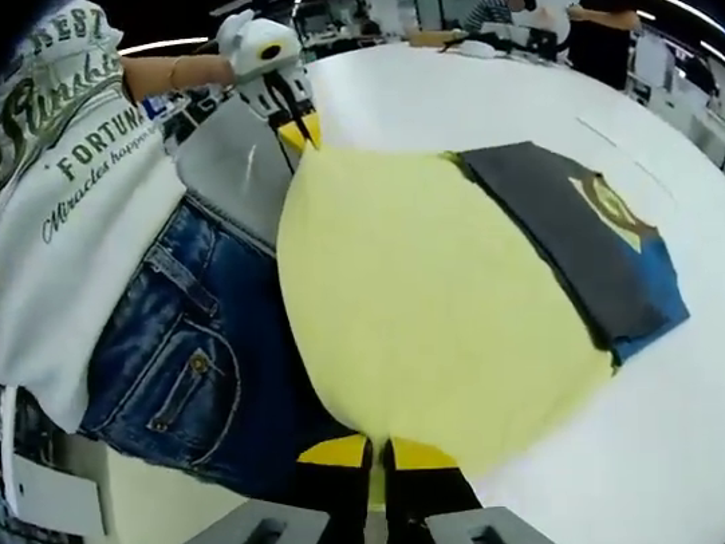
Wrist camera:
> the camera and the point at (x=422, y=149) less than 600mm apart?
Yes.
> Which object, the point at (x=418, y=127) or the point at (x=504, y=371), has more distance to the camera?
The point at (x=418, y=127).
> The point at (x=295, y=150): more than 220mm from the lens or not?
Yes.
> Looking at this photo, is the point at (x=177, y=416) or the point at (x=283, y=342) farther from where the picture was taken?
The point at (x=283, y=342).
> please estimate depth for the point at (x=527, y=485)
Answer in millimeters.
About 129mm.
